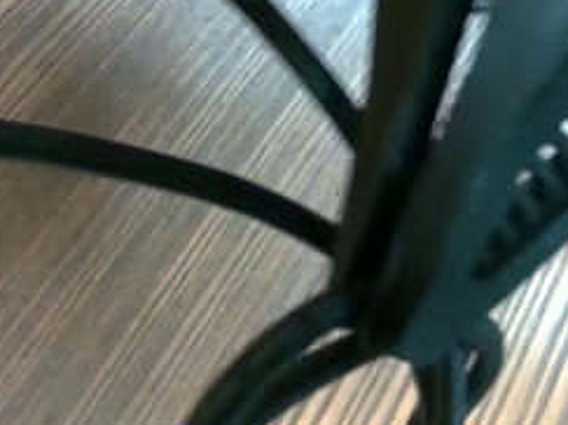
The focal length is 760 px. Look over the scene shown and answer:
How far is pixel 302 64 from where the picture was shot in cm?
24.7

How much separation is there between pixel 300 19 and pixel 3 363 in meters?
0.13

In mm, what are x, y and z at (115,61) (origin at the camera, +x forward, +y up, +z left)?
(225, 41, 44)

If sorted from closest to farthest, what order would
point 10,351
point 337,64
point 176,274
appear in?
1. point 10,351
2. point 176,274
3. point 337,64

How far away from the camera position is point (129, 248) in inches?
8.77

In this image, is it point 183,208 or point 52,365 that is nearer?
point 52,365

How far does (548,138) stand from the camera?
9.2 centimetres

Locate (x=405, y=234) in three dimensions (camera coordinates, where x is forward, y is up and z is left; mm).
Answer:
(99, -3, -16)

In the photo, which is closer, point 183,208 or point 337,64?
point 183,208

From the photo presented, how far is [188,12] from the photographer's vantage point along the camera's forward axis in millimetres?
236

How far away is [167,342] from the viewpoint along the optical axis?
0.741 feet

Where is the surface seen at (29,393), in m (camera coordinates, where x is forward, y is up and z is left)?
(0.208, -0.046, 0.063)

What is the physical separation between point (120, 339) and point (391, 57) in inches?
5.65

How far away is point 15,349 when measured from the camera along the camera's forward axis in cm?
20.7

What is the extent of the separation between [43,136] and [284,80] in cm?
7.6

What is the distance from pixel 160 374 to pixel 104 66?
0.09 meters

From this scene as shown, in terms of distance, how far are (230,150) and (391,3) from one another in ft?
0.47

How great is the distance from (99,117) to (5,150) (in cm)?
2.6

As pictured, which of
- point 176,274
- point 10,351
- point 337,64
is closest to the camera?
point 10,351

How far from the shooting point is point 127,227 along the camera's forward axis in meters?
0.22

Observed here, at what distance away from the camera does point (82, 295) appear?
0.22m

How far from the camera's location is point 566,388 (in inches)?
12.10
